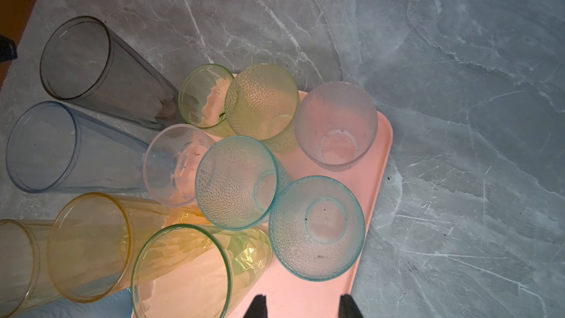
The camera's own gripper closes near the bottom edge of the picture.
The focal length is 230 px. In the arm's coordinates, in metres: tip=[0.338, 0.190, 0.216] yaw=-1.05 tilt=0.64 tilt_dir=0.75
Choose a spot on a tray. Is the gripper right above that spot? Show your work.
Tray: pixel (301, 302)
Going straight down, the gripper lands at: (326, 266)
Error right in the picture ~ -0.041 m
Error up in the picture ~ -0.064 m
Picture right, in the arm's axes = (cos(yaw), sin(yaw)) = (cos(-1.05), sin(-1.05)) = (0.498, -0.867)
Picture up, in the arm's axes = (-sin(yaw), cos(yaw)) = (0.867, 0.498)
Move = error right * picture right + error up * picture up = -0.041 * (0.498, -0.867) + (-0.064) * (0.867, 0.498) = (-0.076, 0.004) m
Goal = tip + move = (0.338, 0.190) + (-0.076, 0.004) = (0.262, 0.194) m
Length of the move = sqrt((-0.076)**2 + 0.004**2) = 0.076 m
Lined up (within 0.02 m)? 0.076 >= 0.02, so no
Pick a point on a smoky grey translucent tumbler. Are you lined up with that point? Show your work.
Smoky grey translucent tumbler: pixel (82, 65)
Going straight down, the gripper lands at: (326, 266)
Error right in the picture ~ -0.273 m
Error up in the picture ~ 0.191 m
Picture right, in the arm's axes = (cos(yaw), sin(yaw)) = (cos(-1.05), sin(-1.05)) = (0.498, -0.867)
Picture up, in the arm's axes = (-sin(yaw), cos(yaw)) = (0.867, 0.498)
Move = error right * picture right + error up * picture up = -0.273 * (0.498, -0.867) + 0.191 * (0.867, 0.498) = (0.030, 0.332) m
Goal = tip + move = (0.338, 0.190) + (0.030, 0.332) = (0.368, 0.522) m
Length of the move = sqrt(0.030**2 + 0.332**2) = 0.333 m
Lined up (within 0.02 m)? 0.333 >= 0.02, so no
